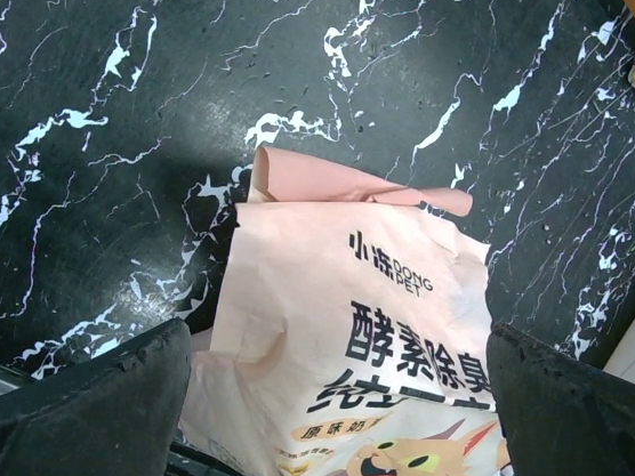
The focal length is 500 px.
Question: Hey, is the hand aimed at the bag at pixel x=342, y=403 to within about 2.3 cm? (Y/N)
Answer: N

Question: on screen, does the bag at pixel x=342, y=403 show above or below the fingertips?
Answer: below

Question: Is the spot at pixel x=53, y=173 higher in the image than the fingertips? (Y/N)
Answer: Y

